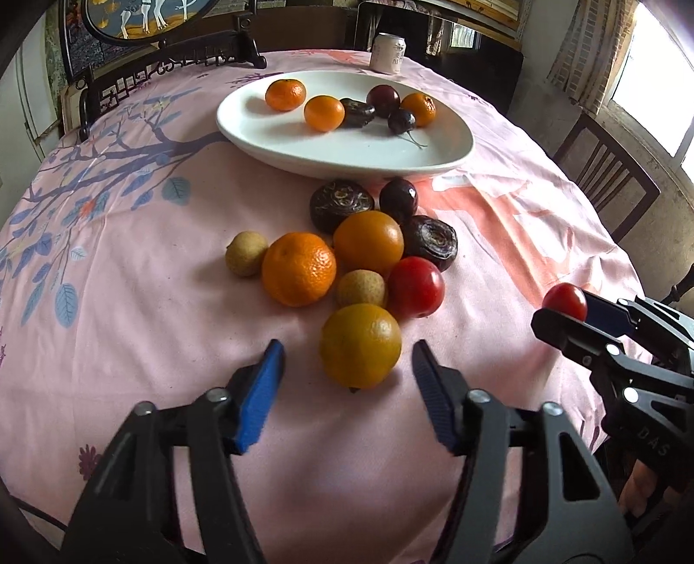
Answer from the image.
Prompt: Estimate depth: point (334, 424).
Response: I'd estimate 10.7 centimetres.

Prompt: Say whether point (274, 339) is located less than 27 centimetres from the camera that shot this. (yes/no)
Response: yes

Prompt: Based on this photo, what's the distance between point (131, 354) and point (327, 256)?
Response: 12.4 centimetres

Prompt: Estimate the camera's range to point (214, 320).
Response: Approximately 12.7 centimetres.

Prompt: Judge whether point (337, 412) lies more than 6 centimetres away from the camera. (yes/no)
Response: yes

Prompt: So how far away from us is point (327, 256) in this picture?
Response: Point (327, 256) sits about 12.9 centimetres away.

